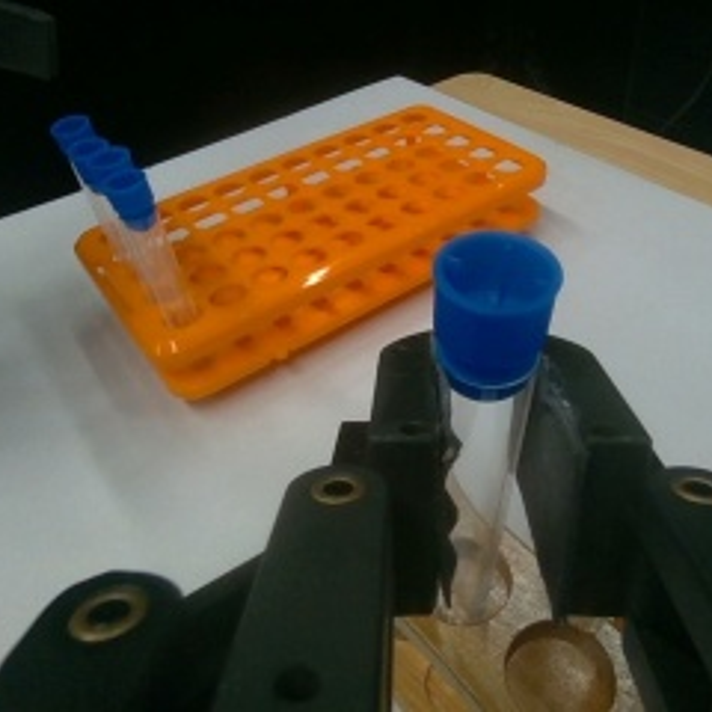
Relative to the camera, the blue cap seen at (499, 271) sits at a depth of 7.1 centimetres.
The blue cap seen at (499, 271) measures 1.3 centimetres across.
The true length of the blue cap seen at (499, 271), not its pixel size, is 1.9 centimetres.
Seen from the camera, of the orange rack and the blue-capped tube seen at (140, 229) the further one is the orange rack.
